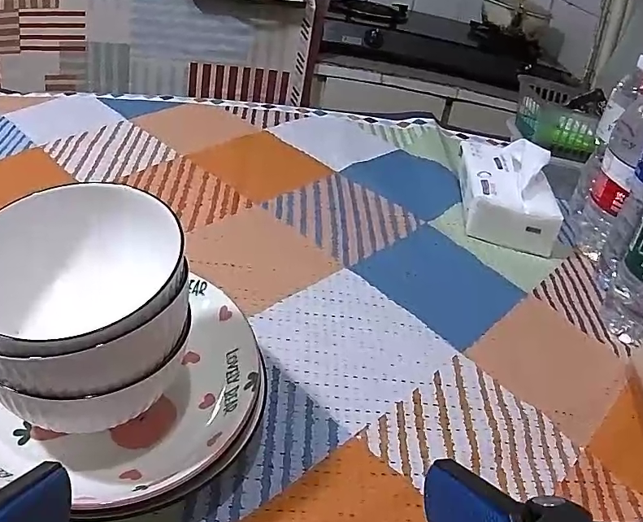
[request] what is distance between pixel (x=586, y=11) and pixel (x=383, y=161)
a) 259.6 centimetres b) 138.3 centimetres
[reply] b
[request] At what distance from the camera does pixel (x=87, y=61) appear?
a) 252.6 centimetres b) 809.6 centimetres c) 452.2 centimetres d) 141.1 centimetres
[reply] d
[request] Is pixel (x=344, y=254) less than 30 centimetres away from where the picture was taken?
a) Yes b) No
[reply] b
